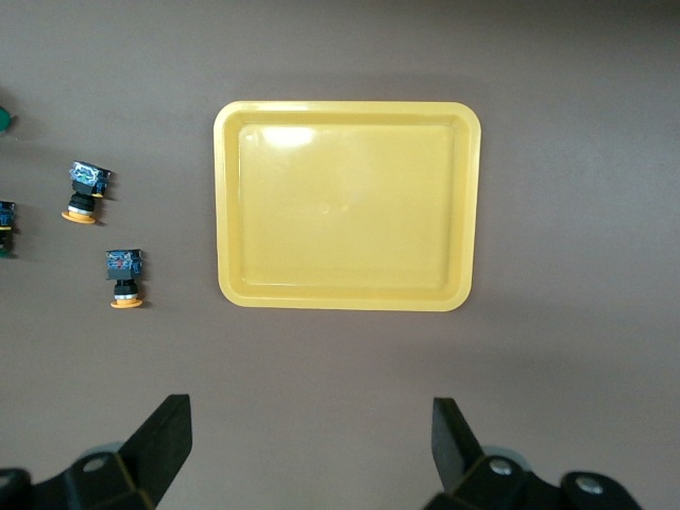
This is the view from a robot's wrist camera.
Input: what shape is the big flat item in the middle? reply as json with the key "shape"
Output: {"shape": "rounded rectangle"}
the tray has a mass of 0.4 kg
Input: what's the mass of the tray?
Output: 0.4 kg
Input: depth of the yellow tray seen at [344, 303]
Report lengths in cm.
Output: 54.8
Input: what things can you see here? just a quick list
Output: a yellow tray, some small blue and black objects, part of something green, black gripper fingers
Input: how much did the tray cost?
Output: can't tell from the photo
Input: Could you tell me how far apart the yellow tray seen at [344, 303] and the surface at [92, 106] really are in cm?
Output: 42.9
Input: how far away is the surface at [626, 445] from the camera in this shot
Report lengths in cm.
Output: 58.4
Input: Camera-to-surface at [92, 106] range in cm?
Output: 54.8
